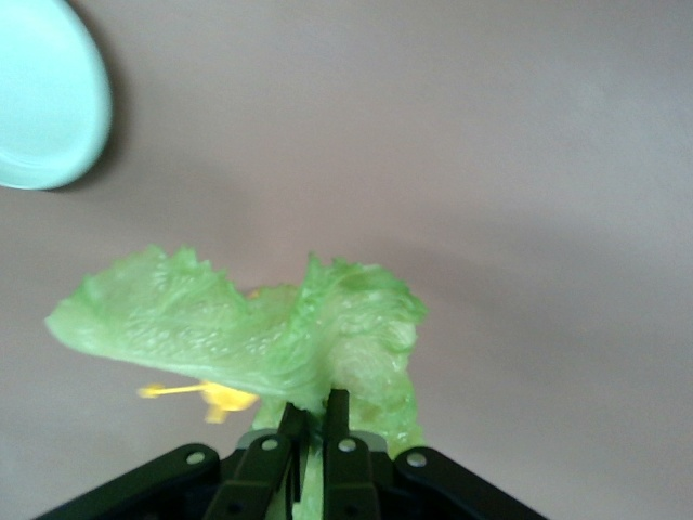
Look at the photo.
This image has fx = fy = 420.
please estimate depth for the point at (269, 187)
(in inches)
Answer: Close to 16.7in.
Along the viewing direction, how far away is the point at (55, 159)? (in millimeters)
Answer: 417mm or so.
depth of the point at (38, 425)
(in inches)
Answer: Around 22.5in.
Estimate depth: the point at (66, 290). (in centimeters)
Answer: The point at (66, 290) sits about 48.7cm away.
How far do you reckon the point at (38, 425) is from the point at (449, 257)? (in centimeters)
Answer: Approximately 59.6cm.
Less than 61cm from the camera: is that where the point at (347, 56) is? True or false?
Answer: true
